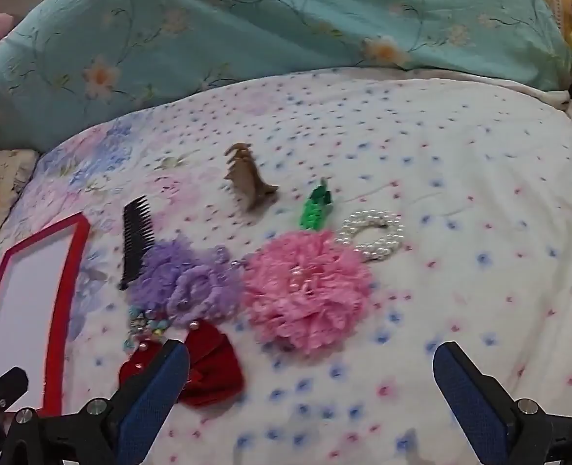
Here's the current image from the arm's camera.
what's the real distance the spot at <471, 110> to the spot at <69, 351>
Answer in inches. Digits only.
25.8

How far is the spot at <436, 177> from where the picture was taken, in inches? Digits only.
11.3

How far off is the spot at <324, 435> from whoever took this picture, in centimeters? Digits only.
15.2

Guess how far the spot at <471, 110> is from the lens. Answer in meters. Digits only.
0.404

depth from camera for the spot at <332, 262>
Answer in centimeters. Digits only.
20.4

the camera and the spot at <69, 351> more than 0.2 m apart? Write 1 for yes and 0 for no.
1

